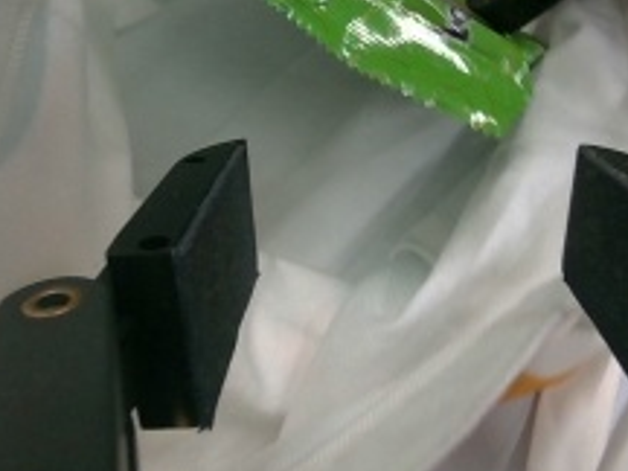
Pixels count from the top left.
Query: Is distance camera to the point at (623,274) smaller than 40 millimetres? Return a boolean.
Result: false
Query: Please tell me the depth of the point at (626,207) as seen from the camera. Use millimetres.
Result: 90 millimetres
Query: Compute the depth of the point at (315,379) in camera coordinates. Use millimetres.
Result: 159 millimetres
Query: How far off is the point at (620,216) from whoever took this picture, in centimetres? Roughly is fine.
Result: 9 centimetres
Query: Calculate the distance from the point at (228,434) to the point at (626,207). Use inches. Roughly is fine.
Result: 4 inches
